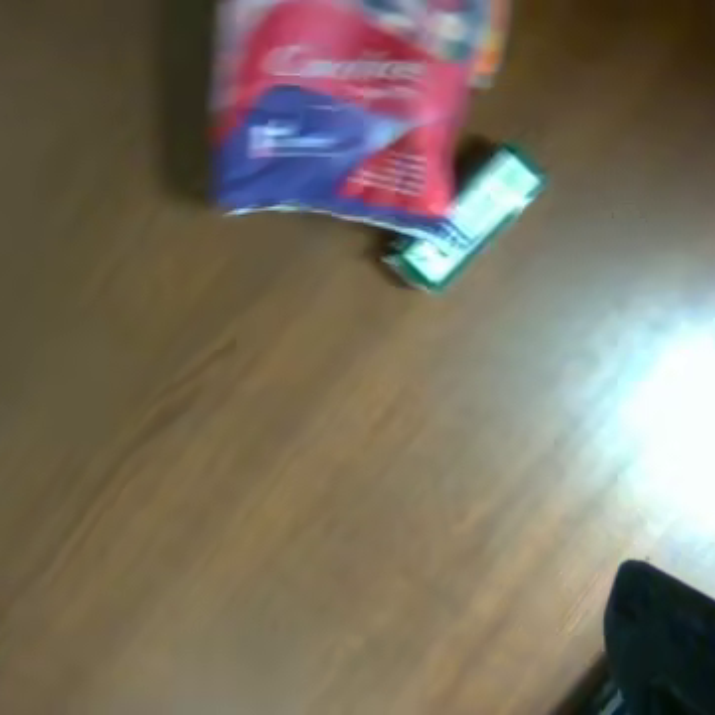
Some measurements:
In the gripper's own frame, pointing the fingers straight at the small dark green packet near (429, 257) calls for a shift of 7.6 cm to the right and 3.2 cm down.
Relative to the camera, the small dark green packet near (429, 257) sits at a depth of 37.2 cm.
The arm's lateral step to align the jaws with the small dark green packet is 7.6 cm to the right.
